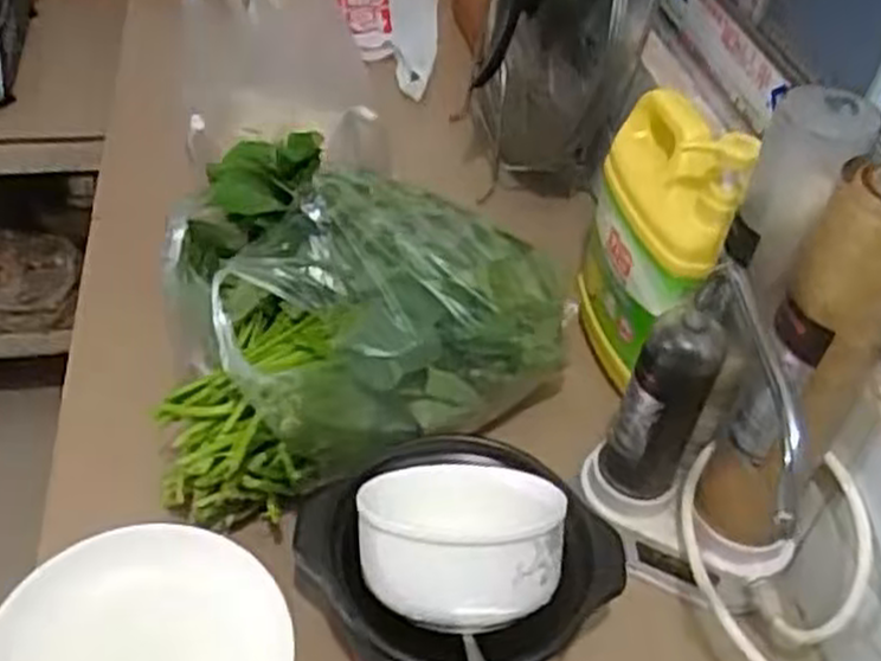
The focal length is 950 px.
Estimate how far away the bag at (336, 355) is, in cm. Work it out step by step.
Opposite edges: (175, 299), (564, 299)
True span ≈ 28.0 cm
Span in the image = 564 - 175 = 389 px
Depth = focal length * true span / span in the image = 950 * 28.0 / 389 = 68.4 cm
